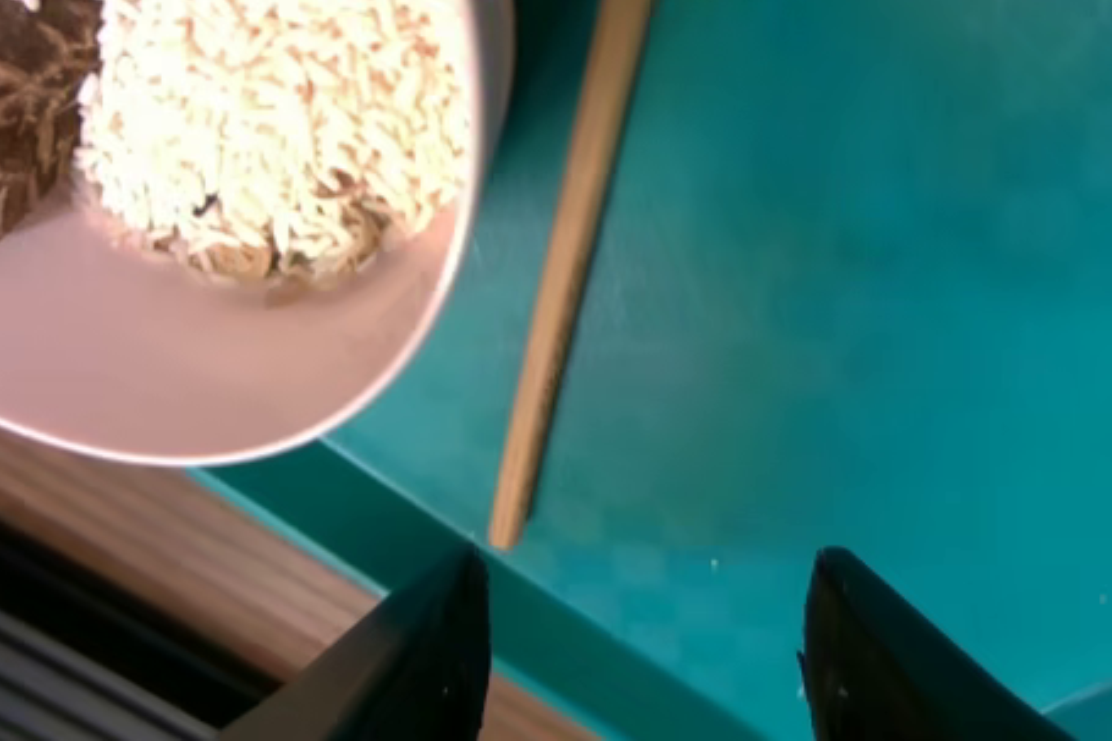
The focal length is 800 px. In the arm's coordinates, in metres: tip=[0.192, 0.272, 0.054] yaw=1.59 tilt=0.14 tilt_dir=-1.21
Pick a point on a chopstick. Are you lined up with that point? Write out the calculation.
Chopstick: pixel (521, 448)
Spot straight below the gripper: (686, 346)
Gap right in the image: about -0.033 m
Gap up in the image: about -0.026 m
Image right, in the arm's axes = (cos(yaw), sin(yaw)) = (cos(1.59), sin(1.59)) = (-0.019, 1.000)
Image up, in the arm's axes = (-sin(yaw), cos(yaw)) = (-1.000, -0.019)
Move = gap right * image right + gap up * image up = -0.033 * (-0.019, 1.000) + (-0.026) * (-1.000, -0.019) = (0.027, -0.033) m
New position = tip + move = (0.192, 0.272) + (0.027, -0.033) = (0.219, 0.239) m
Distance to move = sqrt(0.027^2 + (-0.033)^2) = 0.043 m
Lined up (within 0.02 m)? 0.043 >= 0.02, so no
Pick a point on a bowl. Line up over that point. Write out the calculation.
Bowl: pixel (138, 365)
Spot straight below the gripper: (686, 346)
Gap right in the image: about -0.085 m
Gap up in the image: about 0.008 m, after correcting for the viewing angle (in raw pixels, the point is below the landing spot)
Image right, in the arm's axes = (cos(yaw), sin(yaw)) = (cos(1.59), sin(1.59)) = (-0.019, 1.000)
Image up, in the arm's axes = (-sin(yaw), cos(yaw)) = (-1.000, -0.019)
Move = gap right * image right + gap up * image up = -0.085 * (-0.019, 1.000) + 0.008 * (-1.000, -0.019) = (-0.006, -0.085) m
New position = tip + move = (0.192, 0.272) + (-0.006, -0.085) = (0.186, 0.187) m
Distance to move = sqrt((-0.006)^2 + (-0.085)^2) = 0.085 m
Lined up before the move (within 0.02 m)? 0.085 >= 0.02, so no
